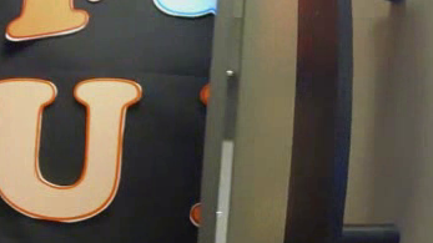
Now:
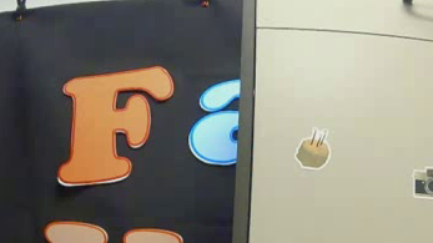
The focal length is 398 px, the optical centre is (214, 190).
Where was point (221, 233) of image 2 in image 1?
[187, 84]
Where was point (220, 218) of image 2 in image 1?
[185, 69]
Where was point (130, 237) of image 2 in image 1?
[82, 88]
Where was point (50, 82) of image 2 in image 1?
out of view
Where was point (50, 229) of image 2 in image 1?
out of view
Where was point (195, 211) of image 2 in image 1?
[157, 61]
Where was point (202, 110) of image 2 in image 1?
out of view
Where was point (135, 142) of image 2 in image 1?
out of view
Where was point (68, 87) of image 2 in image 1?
out of view
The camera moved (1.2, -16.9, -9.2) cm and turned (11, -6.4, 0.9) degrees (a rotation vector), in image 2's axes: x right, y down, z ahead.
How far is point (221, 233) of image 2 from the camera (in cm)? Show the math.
Match in image 1: (187, 84)
Lens distortion: too large to triangulate
Depth by eye ≈ 82.7 cm
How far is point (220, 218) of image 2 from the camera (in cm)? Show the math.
Match in image 1: (185, 69)
Lens distortion: too large to triangulate
Depth by eye ≈ 83.2 cm
